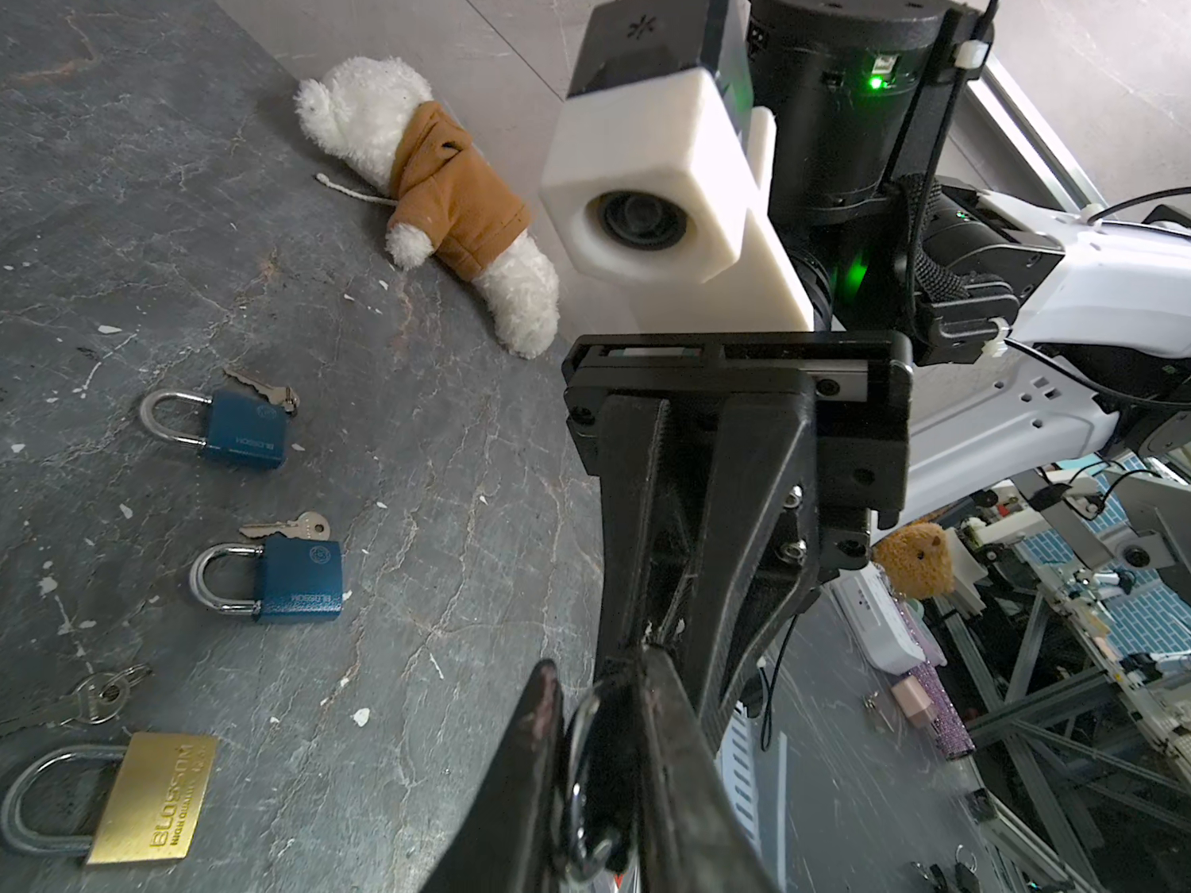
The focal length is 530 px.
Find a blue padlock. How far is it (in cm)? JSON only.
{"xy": [246, 425], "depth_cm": 28.2}
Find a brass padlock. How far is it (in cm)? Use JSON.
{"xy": [145, 828], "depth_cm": 17.5}
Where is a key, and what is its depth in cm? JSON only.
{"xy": [310, 527], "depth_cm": 28.6}
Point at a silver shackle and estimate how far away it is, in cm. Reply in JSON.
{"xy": [235, 606], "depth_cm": 23.4}
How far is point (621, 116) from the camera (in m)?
0.09
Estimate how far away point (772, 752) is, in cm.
43.2
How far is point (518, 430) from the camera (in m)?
0.47
